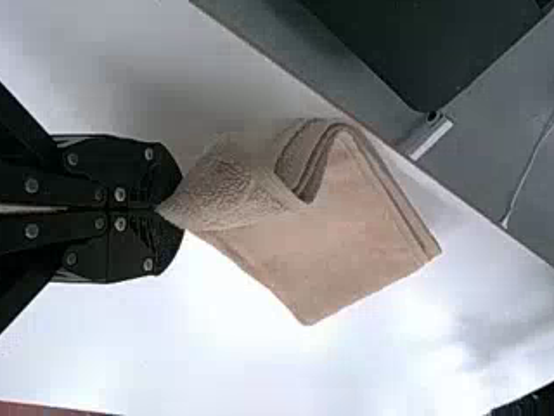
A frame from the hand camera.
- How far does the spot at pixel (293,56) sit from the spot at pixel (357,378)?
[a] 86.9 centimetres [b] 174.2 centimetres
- a
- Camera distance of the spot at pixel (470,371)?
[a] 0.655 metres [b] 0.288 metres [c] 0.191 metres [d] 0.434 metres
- a
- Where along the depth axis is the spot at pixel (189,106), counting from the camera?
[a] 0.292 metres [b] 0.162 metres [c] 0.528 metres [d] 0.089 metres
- a
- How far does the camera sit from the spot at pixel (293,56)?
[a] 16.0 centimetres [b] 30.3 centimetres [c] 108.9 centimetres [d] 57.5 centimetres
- c
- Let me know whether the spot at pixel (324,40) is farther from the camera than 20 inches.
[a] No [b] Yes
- b
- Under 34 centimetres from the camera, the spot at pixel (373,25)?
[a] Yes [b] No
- b
